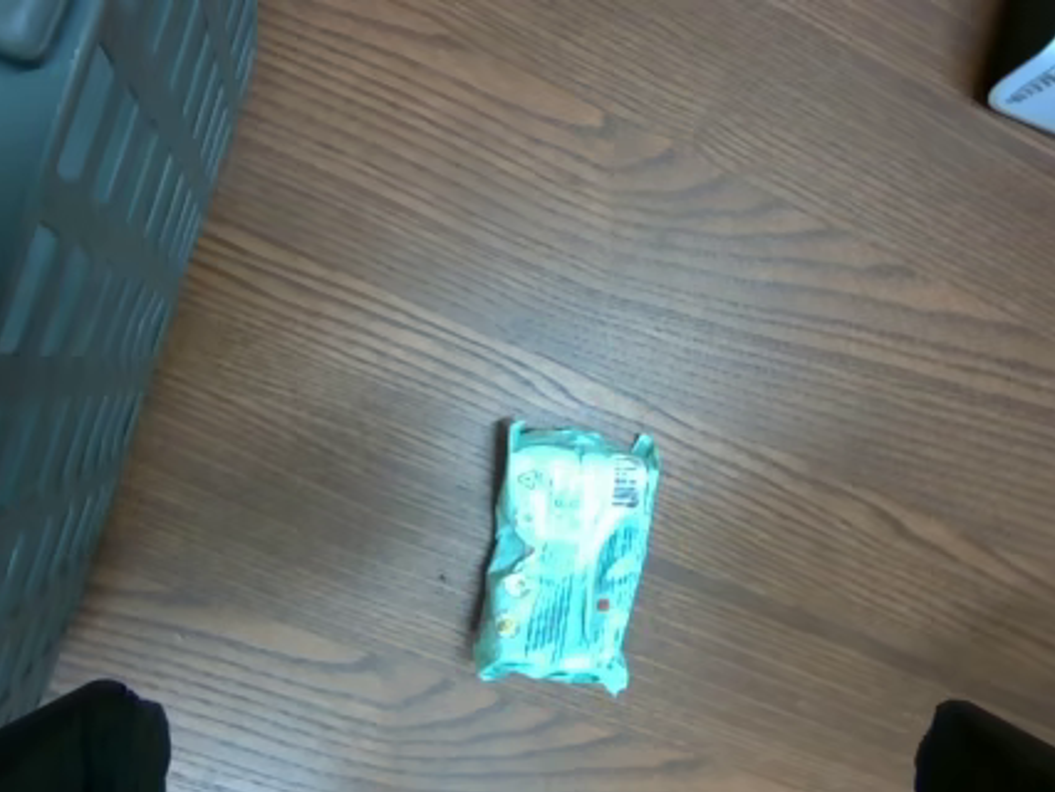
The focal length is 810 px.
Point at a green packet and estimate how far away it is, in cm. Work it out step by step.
Pixel: (575, 503)
Endpoints: (549, 679), (586, 431)
Size in pixels = sqrt((586 - 549)^2 + (679 - 431)^2) = 251 px
Real size ≈ 11.6 cm
Distance = focal length * real size / size in pixels = 810 * 11.6 / 251 = 37.4 cm
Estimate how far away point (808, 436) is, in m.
0.422
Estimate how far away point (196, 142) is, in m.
0.260
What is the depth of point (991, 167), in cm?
43.4
